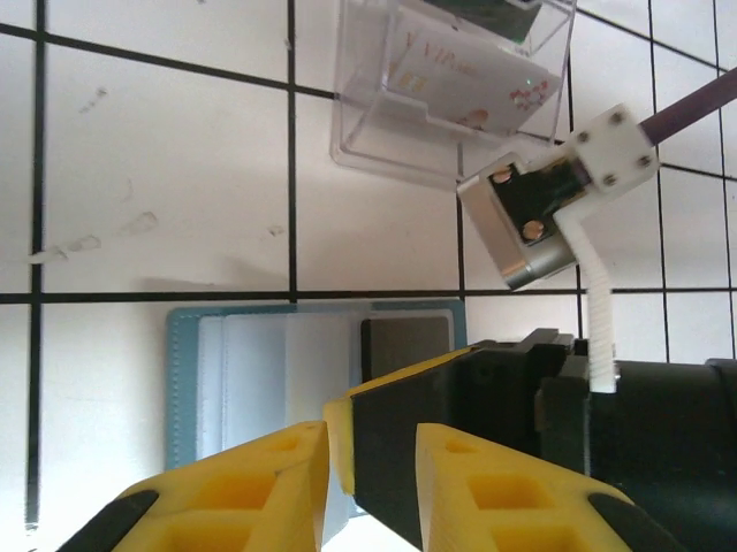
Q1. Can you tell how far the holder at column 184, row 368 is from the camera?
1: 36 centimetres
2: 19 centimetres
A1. 2

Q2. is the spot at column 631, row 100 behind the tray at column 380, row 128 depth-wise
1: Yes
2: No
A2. 1

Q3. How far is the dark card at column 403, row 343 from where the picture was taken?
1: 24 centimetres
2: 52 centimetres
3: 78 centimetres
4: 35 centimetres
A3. 1

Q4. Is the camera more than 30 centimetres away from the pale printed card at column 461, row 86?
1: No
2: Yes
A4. 1

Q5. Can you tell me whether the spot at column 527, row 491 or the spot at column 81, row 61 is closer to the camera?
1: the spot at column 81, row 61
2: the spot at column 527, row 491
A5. 2

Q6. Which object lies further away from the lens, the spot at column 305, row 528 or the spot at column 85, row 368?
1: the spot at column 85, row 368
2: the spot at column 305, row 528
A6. 1

